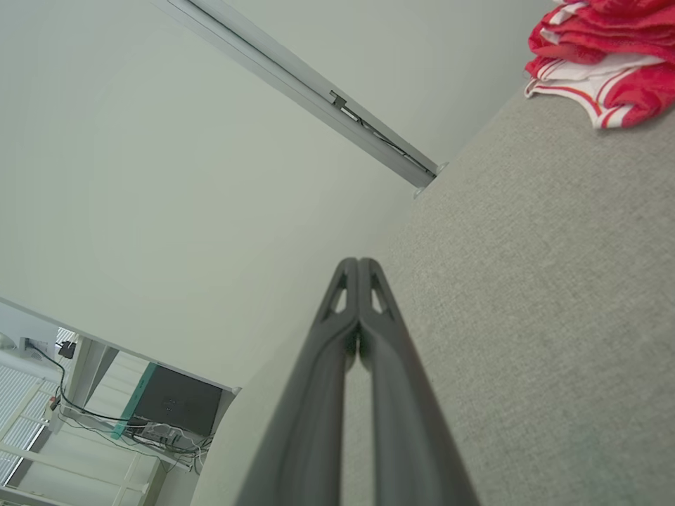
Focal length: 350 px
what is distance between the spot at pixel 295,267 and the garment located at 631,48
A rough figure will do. ~77 cm
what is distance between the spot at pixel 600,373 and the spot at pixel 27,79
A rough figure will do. ~95 cm
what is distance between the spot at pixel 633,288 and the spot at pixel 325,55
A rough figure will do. ~58 cm
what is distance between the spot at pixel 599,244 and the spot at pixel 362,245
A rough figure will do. ~65 cm
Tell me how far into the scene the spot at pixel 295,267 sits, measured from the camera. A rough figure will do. About 88 cm from the camera.
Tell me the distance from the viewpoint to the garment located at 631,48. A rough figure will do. Depth: 18 cm.
